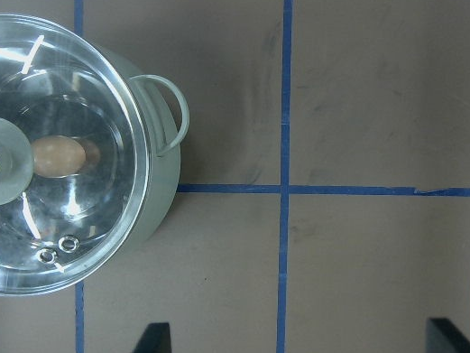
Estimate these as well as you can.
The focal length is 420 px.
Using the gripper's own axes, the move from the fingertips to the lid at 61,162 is 8.5 in to the left, 1.9 in up and 10.3 in forward.
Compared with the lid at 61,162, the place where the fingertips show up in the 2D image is lower.
